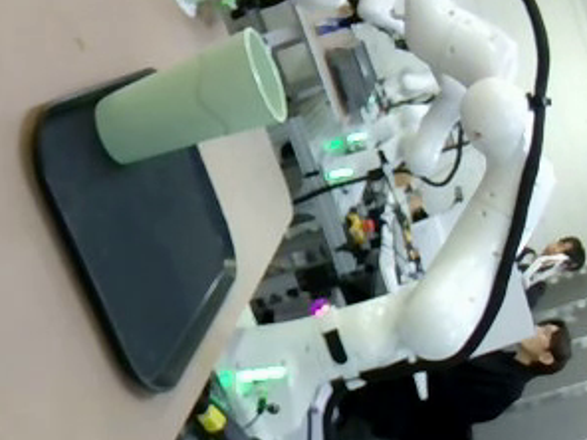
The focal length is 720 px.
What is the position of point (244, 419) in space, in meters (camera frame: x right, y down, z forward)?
(-0.073, 0.313, 1.107)

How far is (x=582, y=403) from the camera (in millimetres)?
4348

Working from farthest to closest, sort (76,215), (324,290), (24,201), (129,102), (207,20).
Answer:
1. (324,290)
2. (207,20)
3. (129,102)
4. (76,215)
5. (24,201)

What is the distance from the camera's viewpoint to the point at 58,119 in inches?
22.46

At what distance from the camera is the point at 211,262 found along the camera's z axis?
80.9 cm

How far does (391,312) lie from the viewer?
1.119 m

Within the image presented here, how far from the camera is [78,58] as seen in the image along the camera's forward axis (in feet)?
2.130

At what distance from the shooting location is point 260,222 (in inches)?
41.14

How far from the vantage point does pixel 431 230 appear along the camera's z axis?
9.126ft

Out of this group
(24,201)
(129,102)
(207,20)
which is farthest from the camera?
(207,20)

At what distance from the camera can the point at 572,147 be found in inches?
197.94

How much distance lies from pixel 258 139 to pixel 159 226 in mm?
512

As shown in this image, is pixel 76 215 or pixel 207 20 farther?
pixel 207 20

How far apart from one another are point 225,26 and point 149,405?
79.1 cm

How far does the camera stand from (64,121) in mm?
581

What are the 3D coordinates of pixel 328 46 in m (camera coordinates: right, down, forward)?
(0.135, -0.633, 2.597)

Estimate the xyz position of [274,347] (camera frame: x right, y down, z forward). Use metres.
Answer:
(-0.028, 0.203, 1.138)

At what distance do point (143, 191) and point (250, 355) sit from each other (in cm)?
51.8

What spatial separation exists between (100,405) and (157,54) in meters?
0.478

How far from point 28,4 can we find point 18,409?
13.87 inches

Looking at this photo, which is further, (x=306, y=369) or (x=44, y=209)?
(x=306, y=369)

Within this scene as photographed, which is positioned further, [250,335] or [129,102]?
[250,335]
